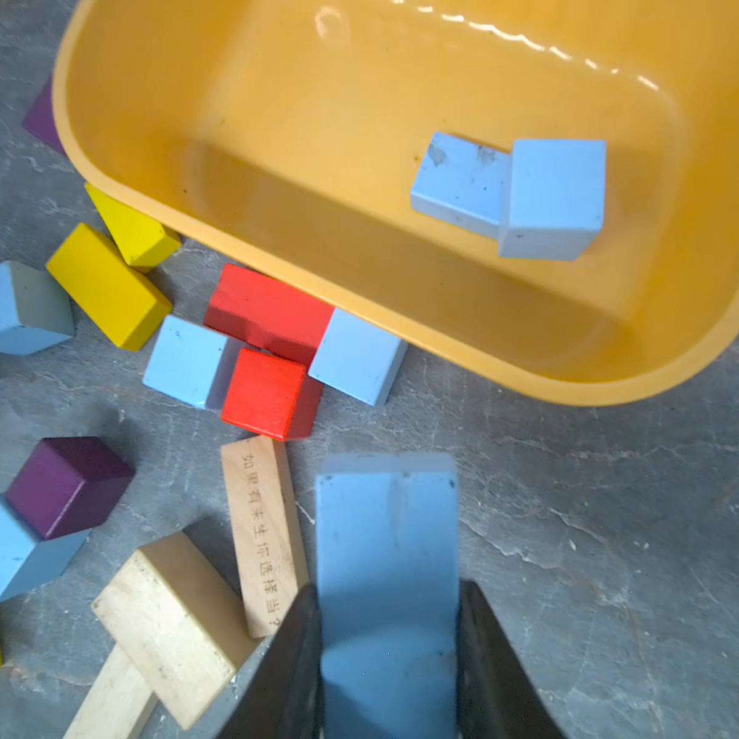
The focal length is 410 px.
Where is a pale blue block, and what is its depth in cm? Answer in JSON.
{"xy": [359, 352], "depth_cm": 16.1}
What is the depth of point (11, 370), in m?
0.22
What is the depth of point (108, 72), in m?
0.16
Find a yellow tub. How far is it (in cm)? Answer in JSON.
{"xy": [257, 116], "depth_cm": 20.8}
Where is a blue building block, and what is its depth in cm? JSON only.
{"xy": [388, 563], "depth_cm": 8.1}
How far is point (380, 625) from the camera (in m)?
0.08
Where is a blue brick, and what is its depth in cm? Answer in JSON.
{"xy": [553, 217], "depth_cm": 13.9}
